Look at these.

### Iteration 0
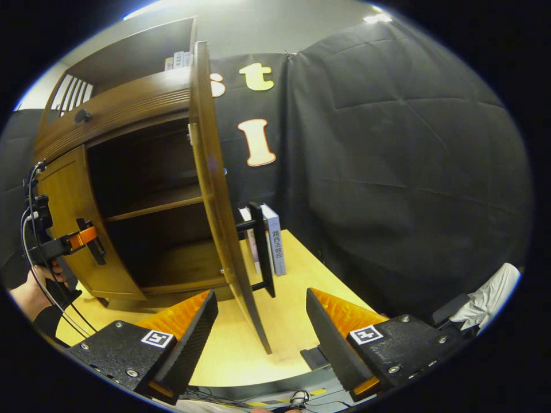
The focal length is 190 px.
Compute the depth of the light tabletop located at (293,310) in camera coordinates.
~40.7 cm

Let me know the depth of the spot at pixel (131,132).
~29.0 cm


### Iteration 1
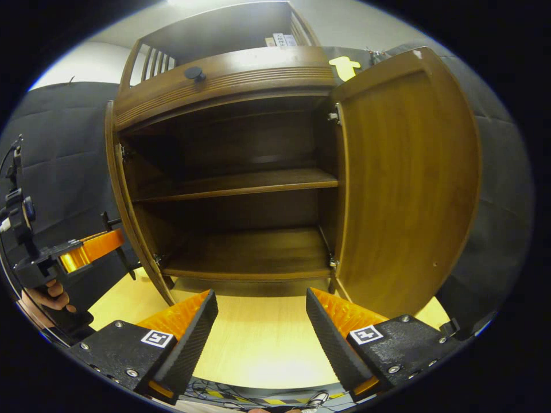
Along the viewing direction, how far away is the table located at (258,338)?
~35.4 cm

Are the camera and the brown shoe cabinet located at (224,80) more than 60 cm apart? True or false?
false

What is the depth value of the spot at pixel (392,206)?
~20.7 cm

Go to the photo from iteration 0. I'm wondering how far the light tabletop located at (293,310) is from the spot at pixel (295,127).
~96.4 cm

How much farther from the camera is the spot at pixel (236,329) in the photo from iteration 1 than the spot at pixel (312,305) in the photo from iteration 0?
25.8 cm

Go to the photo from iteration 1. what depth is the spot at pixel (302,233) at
~69.1 cm

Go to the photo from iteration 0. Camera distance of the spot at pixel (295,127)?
~93.3 cm

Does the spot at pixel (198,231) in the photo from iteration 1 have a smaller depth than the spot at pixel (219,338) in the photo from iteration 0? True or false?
false

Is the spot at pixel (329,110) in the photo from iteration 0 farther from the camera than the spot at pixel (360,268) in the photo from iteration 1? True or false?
true

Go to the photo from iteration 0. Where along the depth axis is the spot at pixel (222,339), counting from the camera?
~34.2 cm

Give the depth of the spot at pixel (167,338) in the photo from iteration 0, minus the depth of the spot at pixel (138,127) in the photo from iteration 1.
-26.0 cm

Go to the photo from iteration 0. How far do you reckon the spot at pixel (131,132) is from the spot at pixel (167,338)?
~45.1 cm

